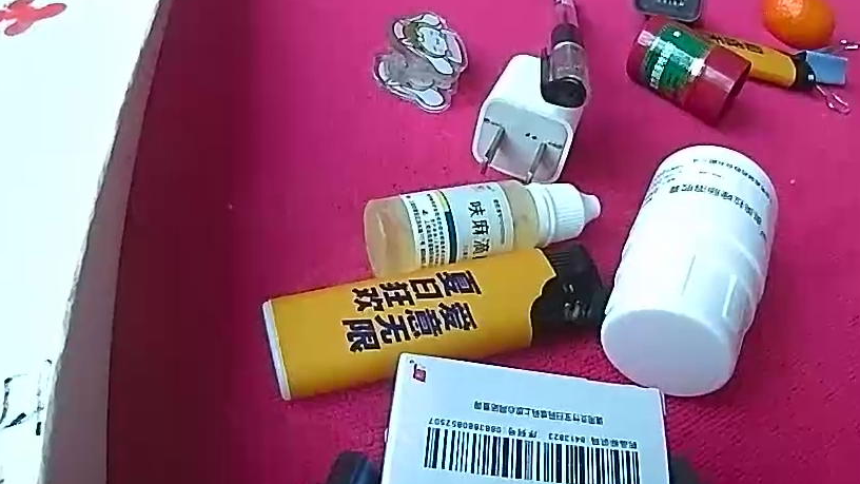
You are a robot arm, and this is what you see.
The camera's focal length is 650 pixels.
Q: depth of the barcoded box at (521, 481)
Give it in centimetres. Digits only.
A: 9.7
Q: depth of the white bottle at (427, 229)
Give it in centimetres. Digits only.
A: 14.5
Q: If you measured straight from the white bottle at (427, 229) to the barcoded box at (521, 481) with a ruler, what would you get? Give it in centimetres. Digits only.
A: 6.9
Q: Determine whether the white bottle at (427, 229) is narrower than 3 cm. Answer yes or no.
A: yes
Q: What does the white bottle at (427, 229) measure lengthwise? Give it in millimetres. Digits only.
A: 59
